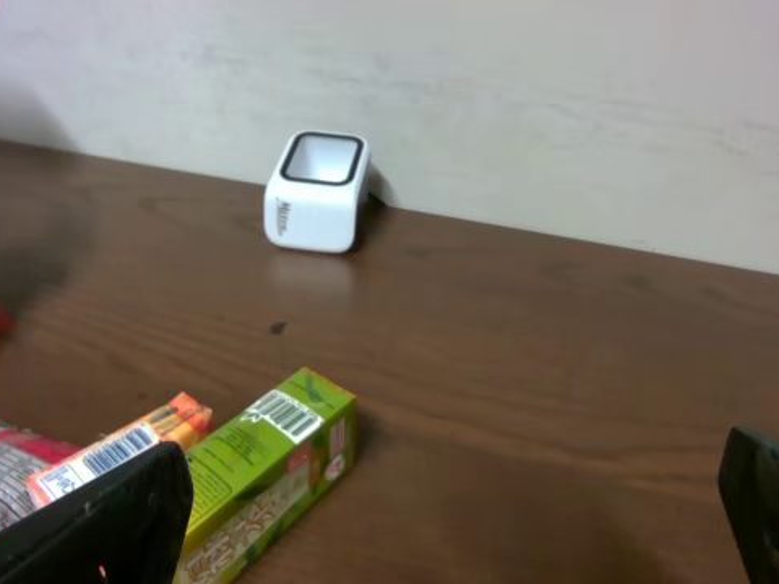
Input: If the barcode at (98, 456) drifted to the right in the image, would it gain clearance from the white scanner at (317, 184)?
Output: no
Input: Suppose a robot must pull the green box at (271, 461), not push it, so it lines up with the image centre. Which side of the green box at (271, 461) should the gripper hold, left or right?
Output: right
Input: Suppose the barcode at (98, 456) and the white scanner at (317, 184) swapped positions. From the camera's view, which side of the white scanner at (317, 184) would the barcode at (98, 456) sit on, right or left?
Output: right
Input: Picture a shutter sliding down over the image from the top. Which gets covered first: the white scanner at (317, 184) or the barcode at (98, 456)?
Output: the white scanner
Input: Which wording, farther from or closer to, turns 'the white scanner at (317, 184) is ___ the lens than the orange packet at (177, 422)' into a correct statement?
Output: farther from
